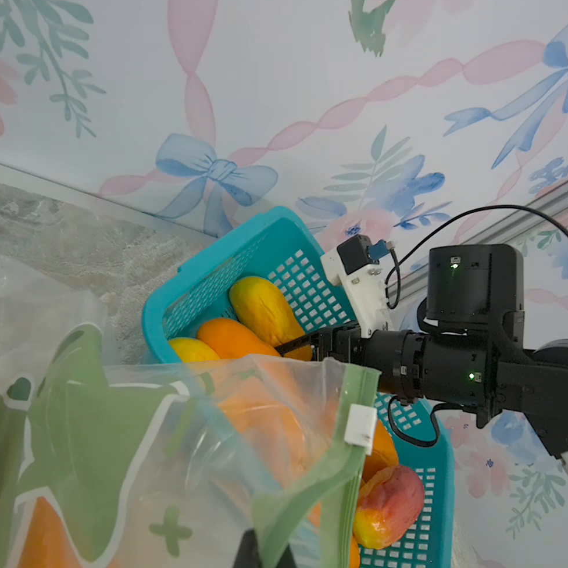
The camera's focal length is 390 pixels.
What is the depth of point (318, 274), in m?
0.450
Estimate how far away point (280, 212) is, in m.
0.415
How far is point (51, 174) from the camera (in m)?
0.378
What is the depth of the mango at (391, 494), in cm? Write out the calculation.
Real size ≈ 7.6 cm
Opposite edges: (382, 547), (397, 466)
Size in the image = √((397 − 382)² + (547 − 466)²) = 82 px
Distance = focal length × real size / size in the image = 390 × 7.6 / 82 = 36.1 cm
